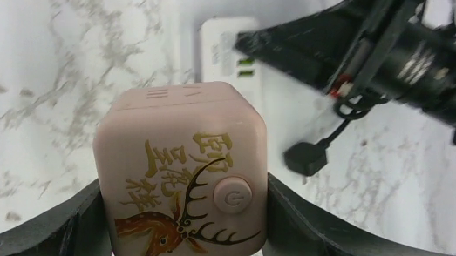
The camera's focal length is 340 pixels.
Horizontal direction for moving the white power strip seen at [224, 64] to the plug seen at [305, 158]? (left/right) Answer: right
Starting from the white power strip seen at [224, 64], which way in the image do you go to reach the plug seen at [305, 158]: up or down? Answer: down
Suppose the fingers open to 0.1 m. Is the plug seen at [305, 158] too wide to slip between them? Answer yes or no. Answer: no
